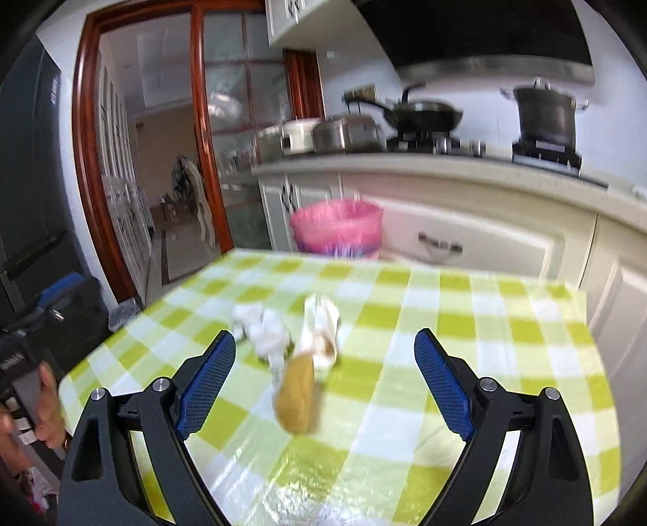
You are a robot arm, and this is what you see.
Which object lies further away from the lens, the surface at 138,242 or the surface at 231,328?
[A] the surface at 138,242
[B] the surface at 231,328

A

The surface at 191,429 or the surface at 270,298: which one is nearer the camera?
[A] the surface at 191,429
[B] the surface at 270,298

A

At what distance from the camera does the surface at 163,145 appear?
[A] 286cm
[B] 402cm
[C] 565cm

B

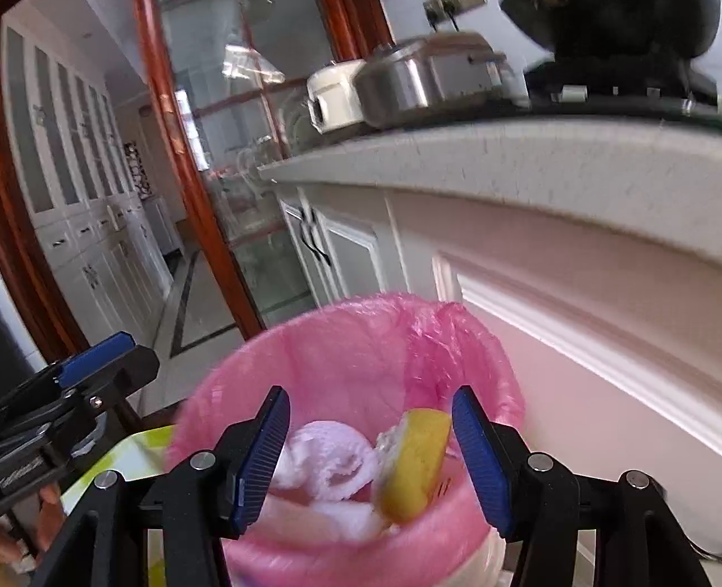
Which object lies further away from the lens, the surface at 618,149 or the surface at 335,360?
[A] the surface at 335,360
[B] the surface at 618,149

A

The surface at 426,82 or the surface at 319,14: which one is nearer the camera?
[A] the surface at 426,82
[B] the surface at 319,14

A

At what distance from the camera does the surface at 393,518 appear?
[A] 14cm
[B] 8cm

A

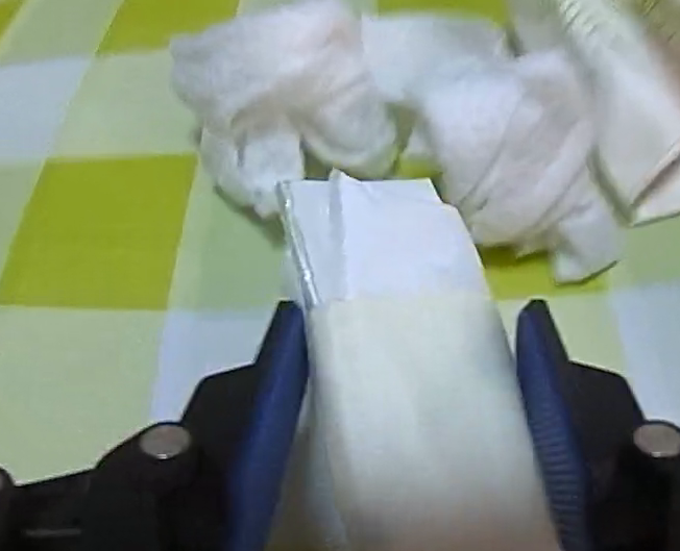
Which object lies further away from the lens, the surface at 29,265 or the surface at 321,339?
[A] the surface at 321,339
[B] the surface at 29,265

B

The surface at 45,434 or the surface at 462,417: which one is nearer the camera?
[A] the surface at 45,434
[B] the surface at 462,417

B

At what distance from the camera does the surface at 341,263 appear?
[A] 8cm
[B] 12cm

B

